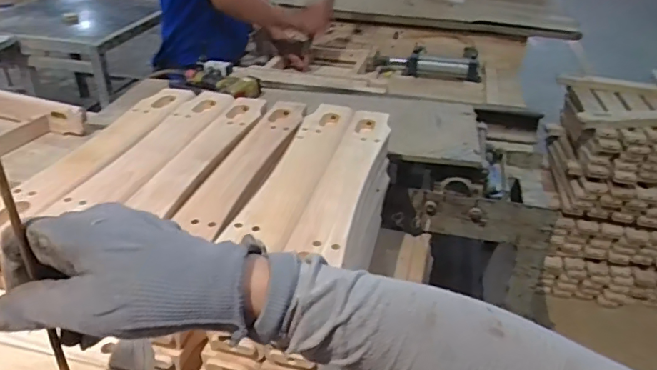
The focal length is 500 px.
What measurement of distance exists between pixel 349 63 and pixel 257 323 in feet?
4.701

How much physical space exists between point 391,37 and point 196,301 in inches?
66.12

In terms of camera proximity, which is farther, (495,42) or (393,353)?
(495,42)

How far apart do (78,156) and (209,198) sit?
0.224m

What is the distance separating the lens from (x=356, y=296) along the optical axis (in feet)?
0.876

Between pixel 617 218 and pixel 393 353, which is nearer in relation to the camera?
pixel 393 353

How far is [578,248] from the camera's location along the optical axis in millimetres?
1677

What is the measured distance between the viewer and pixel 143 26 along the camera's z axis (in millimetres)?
2641

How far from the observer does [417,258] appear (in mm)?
920

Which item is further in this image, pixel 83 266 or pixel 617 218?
pixel 617 218

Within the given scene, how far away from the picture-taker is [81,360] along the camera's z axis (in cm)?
34.0

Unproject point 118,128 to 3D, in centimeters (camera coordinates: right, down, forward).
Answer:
(-33.3, -9.0, 79.6)

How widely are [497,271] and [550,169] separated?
50.6 centimetres

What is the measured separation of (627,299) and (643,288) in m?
0.063

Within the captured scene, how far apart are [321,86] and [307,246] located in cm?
91.1

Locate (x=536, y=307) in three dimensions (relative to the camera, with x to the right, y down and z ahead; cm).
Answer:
(69.2, 40.7, 166.9)

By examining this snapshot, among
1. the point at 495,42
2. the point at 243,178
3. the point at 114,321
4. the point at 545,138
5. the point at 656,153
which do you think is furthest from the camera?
the point at 545,138

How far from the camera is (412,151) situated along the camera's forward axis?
956 millimetres

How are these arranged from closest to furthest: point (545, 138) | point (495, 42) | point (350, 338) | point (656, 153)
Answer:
point (350, 338)
point (656, 153)
point (495, 42)
point (545, 138)

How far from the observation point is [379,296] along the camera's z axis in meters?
0.271

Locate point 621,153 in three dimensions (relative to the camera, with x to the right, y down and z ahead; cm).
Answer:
(88.7, -9.6, 151.8)

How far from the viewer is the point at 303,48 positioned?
1.595m

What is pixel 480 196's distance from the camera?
1008 millimetres
